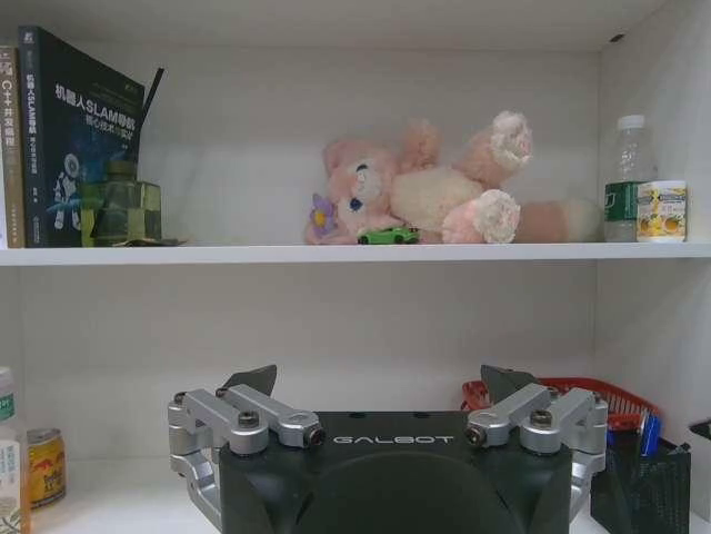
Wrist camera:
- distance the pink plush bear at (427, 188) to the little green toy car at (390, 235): 10.2 cm
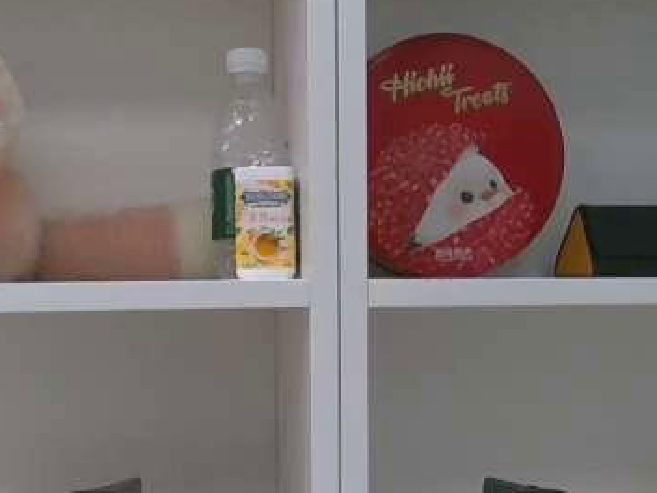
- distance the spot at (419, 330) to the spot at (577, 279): 24.6 cm
